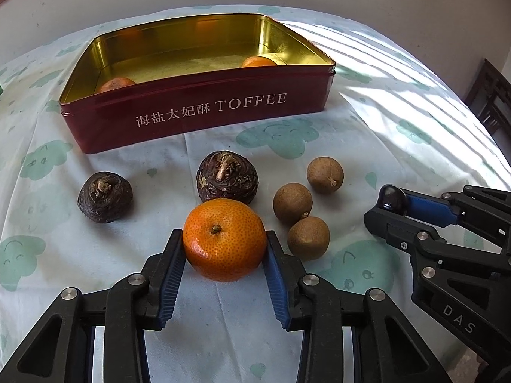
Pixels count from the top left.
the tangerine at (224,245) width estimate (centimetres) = 3.9
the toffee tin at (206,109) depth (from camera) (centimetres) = 17.0
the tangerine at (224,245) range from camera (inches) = 3.7
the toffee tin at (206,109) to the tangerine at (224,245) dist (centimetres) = 11.0
